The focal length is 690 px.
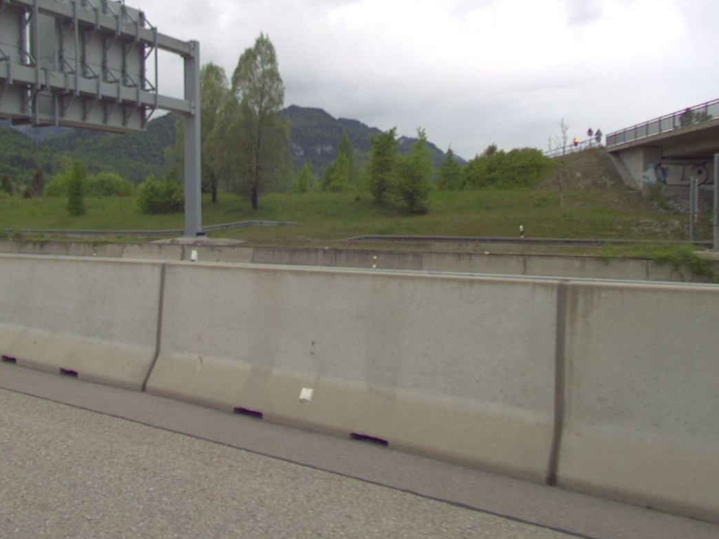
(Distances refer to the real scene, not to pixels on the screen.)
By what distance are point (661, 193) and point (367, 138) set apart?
908 inches

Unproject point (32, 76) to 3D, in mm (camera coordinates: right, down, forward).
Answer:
(-10656, -6129, 20950)

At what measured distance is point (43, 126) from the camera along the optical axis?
22.8 m

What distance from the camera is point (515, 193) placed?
2473 inches

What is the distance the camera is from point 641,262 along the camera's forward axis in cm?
2283

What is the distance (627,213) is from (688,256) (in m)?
34.4

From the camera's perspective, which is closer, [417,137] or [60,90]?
[60,90]

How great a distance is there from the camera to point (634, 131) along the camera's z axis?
61004 millimetres

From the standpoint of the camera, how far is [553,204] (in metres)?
59.0

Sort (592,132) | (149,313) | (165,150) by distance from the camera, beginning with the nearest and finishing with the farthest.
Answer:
1. (149,313)
2. (165,150)
3. (592,132)

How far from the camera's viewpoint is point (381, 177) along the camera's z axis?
5960 cm

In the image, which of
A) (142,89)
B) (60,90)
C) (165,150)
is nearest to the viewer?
(60,90)

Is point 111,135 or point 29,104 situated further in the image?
point 111,135

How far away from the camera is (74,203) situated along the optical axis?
208 feet

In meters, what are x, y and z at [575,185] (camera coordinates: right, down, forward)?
(18.30, -7.19, 63.12)

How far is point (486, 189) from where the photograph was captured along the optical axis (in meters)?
66.0

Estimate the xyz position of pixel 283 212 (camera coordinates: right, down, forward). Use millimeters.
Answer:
(-6641, -4767, 59491)

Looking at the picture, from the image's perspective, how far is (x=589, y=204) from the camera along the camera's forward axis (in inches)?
2300

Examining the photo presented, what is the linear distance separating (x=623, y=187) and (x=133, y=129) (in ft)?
156

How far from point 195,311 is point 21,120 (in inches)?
804

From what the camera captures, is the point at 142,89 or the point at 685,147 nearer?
the point at 142,89

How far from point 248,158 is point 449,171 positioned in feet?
69.7

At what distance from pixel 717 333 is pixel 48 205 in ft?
253
